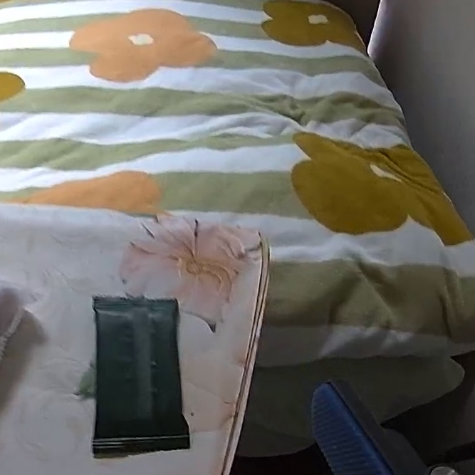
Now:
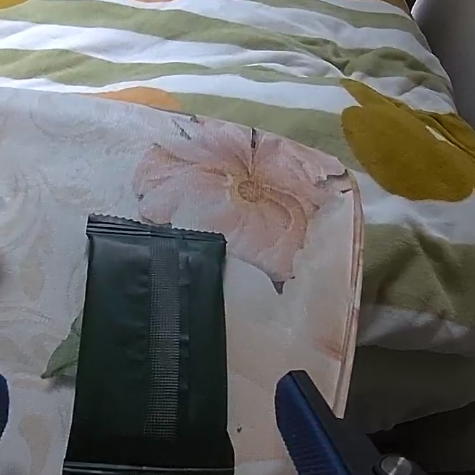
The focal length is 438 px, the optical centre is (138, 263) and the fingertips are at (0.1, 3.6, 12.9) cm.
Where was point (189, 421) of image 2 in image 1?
[160, 411]
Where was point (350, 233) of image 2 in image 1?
[256, 289]
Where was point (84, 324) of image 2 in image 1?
[97, 362]
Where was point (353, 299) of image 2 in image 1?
[255, 331]
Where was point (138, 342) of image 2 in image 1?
[129, 369]
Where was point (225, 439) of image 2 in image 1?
[182, 419]
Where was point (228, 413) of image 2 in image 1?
[183, 405]
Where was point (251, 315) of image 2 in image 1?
[195, 347]
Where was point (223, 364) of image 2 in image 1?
[179, 376]
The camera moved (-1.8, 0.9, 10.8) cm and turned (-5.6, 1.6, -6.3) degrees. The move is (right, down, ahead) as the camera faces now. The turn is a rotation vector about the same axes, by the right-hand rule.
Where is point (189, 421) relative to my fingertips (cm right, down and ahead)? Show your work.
Same point in image 1: (160, 411)
Lens distortion: small
Without the rotation = (160, 411) rotated by (5.6, -1.6, 6.3) degrees = (134, 365)
Disparity in y = 365 - 421 = -56 px
Pixels from centre = 365 - 263 = 102 px
Depth = (focal length * move down - pixels from centre * move ahead) / disparity = (438 * 0.9 - 102 * 10.8) / (-56) = (394.2 - 1101.6) / (-56) = -707.4 / (-56) = 12.6 cm
Right of the camera: about 1.5 cm
Down from the camera: about 4.8 cm
From the fingertips = (right, down, depth) - fingertips = (1.5, 4.8, 12.6) - (0.1, 3.6, 12.9) = (1.4, 1.2, -0.3) cm
Between the fingers? maybe
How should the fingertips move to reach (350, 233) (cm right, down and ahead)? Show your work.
Same point in image 1: (256, 289)
Lens distortion: too large to triangulate
Depth: about 15.6 cm
Right of the camera: about 8.3 cm
Down from the camera: about -1.1 cm
From the fingertips = (right, down, depth) - fingertips = (8.3, -1.1, 15.6) - (0.1, 3.6, 12.9) = (8.2, -4.7, 2.7) cm
Between the fingers? no
